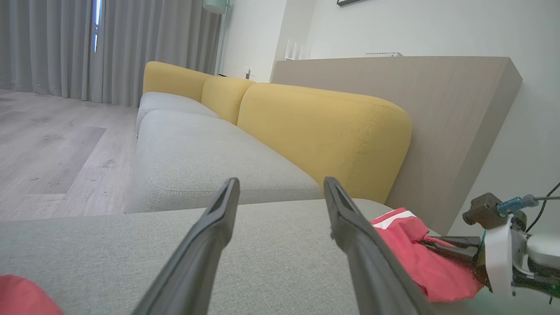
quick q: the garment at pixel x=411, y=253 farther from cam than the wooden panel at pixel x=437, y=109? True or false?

False

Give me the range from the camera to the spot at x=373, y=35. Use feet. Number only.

4.4

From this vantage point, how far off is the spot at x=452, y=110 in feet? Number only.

2.5

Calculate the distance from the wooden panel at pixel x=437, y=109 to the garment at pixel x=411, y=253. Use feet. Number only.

2.3

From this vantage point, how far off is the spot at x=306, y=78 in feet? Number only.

4.8

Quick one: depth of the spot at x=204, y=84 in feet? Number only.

8.1

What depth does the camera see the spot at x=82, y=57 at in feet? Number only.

8.1

